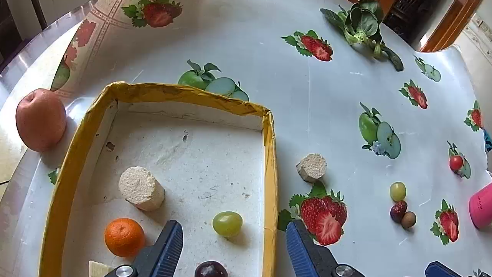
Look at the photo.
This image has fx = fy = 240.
If the photo were cut vertically halfway between the green grape seen at (227,223) and the apple seen at (39,112), would the green grape seen at (227,223) be on the right or left piece?
a: right b: left
a
From which side of the photo should a sideways-moving cover start so that the green grape seen at (227,223) stays visible longer than the apple seen at (39,112), left or right?
a: right b: left
b
